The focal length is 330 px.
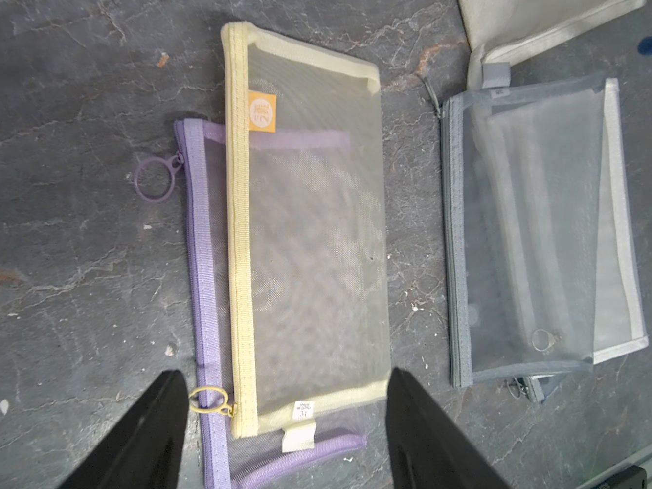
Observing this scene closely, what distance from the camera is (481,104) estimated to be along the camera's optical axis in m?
0.289

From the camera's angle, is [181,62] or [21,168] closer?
[21,168]

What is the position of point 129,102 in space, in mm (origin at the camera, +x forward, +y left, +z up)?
(172, 111, 75)

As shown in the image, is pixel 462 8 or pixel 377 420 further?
pixel 462 8

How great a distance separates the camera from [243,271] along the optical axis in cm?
19.5

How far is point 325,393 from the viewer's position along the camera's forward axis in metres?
0.234

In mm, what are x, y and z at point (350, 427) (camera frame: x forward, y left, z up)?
(245, -17, -127)

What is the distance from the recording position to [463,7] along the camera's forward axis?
0.302 meters

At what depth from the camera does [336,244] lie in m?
0.240

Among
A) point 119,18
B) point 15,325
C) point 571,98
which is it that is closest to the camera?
point 15,325

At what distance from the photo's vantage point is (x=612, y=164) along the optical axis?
30.2 cm

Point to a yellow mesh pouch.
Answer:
[310, 232]

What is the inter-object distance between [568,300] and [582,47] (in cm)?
27.2

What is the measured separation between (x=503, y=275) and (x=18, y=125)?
35.8 centimetres

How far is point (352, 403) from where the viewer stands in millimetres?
247

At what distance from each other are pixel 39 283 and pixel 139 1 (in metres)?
0.156

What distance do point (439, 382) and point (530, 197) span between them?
0.542 ft

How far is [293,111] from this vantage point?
22.1cm
